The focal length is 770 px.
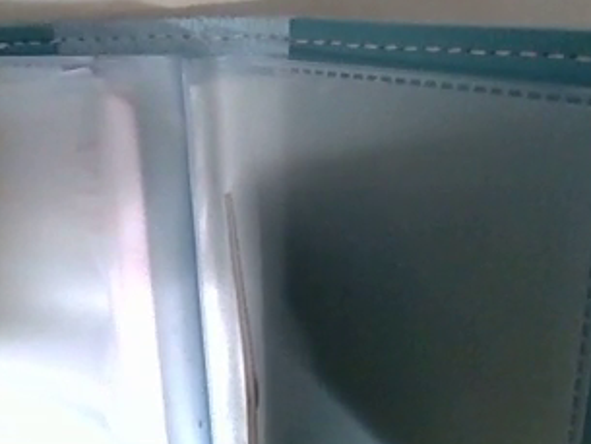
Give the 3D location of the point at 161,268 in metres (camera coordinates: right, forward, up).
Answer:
(-0.022, 0.122, -0.008)

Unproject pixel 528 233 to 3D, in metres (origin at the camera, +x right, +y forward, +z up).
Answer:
(0.032, 0.108, -0.002)

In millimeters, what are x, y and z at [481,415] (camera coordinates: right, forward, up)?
(29, 118, -30)

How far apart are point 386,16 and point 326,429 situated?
6.6 centimetres

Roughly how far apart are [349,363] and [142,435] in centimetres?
4.1

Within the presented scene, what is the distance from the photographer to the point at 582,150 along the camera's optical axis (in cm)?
10.4

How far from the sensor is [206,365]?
127 millimetres

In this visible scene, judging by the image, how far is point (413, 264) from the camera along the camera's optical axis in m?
0.114

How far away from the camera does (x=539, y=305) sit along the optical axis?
0.365 ft

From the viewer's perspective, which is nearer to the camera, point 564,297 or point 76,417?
point 564,297

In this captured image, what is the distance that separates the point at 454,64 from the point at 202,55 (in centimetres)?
3.6

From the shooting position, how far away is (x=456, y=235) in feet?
0.364

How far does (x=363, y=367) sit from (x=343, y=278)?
15 millimetres

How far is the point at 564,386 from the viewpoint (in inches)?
4.49

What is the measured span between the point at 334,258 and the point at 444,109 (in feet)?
0.090

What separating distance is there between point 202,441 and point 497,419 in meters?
0.050

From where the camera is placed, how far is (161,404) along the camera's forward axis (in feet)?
0.427

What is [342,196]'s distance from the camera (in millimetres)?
114

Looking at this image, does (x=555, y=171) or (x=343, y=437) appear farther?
(x=343, y=437)

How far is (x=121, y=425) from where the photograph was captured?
133mm

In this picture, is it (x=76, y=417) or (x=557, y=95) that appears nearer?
(x=557, y=95)
